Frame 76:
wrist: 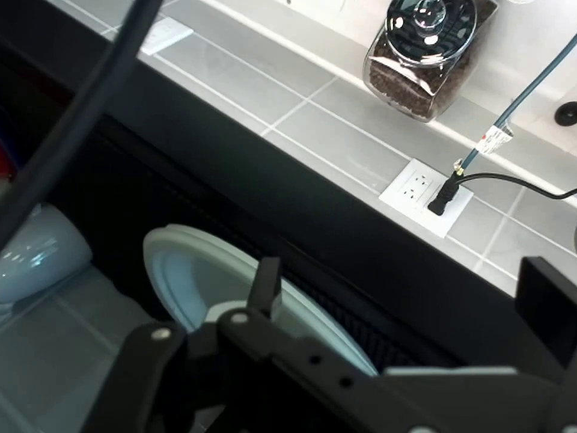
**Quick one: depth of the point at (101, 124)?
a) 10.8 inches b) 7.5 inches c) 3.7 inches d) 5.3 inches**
a

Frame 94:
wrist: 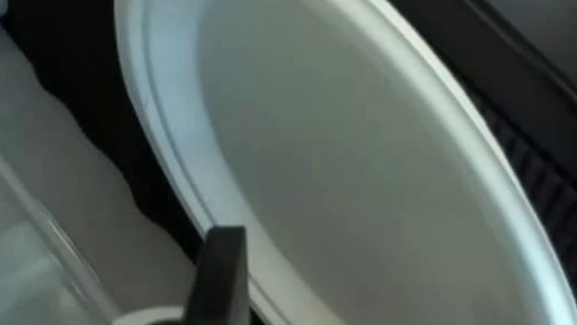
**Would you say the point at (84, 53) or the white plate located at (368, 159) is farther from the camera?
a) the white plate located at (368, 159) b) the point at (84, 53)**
b

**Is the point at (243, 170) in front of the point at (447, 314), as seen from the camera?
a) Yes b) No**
b

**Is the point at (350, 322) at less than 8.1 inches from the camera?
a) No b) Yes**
a

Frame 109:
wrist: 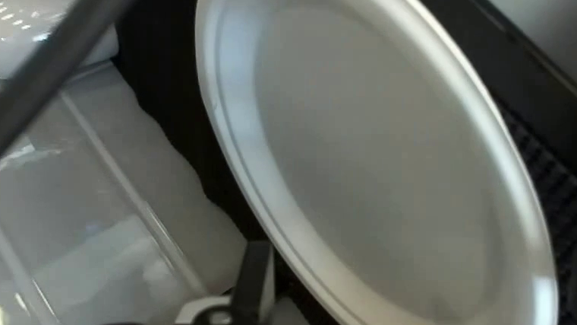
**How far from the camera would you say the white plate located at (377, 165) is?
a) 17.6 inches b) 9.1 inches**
b

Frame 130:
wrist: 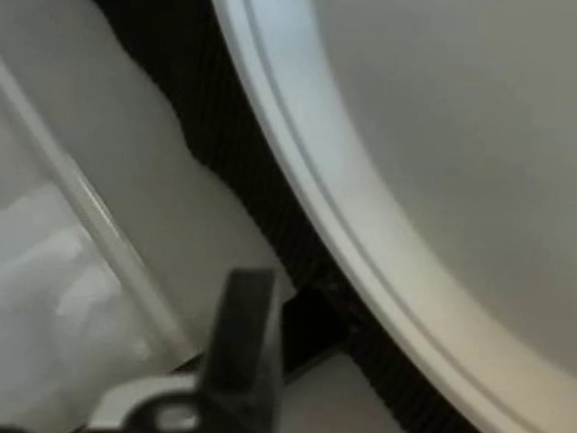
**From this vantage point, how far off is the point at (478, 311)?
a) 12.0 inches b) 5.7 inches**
a

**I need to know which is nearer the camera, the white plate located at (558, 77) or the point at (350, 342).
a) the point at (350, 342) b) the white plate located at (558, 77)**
b

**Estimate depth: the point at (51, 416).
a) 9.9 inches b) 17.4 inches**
b

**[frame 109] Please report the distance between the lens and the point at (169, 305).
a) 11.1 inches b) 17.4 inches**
b

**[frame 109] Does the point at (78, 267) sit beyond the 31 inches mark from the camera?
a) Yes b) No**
b

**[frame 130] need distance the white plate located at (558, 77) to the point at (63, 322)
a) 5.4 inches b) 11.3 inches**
b

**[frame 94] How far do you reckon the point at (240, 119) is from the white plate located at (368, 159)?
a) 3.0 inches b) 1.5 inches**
a

